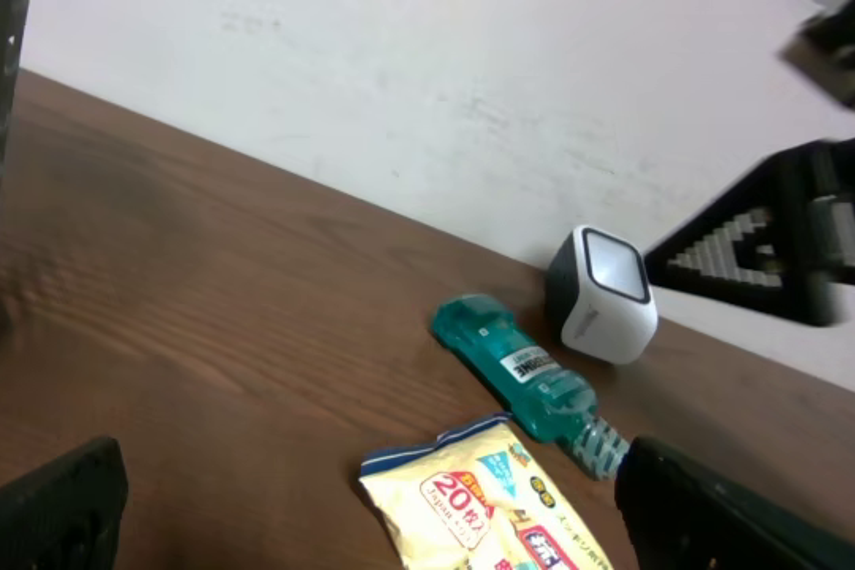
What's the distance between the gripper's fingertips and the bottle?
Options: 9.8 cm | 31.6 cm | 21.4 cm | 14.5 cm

31.6 cm

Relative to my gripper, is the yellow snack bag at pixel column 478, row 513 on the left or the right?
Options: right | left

right

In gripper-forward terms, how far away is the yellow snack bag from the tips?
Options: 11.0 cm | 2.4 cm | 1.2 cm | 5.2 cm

11.0 cm

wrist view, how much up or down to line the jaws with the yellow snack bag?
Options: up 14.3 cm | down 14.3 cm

down 14.3 cm

